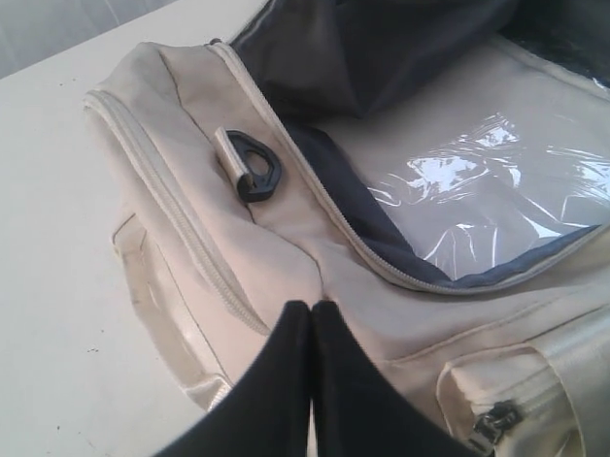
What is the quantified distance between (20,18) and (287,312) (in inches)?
27.34

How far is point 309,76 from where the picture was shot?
0.326 m

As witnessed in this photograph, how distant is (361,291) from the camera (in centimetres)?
19.8

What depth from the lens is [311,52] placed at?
12.44 inches

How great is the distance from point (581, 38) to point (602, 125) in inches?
3.08

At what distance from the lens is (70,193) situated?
0.469m

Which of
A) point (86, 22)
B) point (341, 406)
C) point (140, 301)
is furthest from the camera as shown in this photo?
point (86, 22)

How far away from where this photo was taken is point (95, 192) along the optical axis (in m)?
0.464

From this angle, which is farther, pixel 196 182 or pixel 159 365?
pixel 159 365

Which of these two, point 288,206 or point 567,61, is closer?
point 288,206

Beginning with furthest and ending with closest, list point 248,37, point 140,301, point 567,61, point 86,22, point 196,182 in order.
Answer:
point 86,22 → point 567,61 → point 140,301 → point 248,37 → point 196,182

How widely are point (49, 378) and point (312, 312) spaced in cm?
32.7

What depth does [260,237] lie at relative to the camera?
0.204 meters

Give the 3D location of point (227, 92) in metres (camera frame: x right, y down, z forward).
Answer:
(-0.045, -0.079, 0.275)

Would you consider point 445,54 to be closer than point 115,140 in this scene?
No

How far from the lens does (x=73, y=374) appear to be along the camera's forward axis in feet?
1.175

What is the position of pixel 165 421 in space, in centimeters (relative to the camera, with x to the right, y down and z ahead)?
(-9.3, 12.8, 32.7)

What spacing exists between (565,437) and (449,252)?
169mm

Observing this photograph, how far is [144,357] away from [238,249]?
199 mm

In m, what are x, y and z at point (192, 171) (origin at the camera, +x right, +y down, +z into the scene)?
(-0.053, -0.027, 0.224)

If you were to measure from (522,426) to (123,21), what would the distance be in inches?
27.99

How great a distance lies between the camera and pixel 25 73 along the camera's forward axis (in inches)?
23.87

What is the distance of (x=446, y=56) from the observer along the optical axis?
0.392 metres
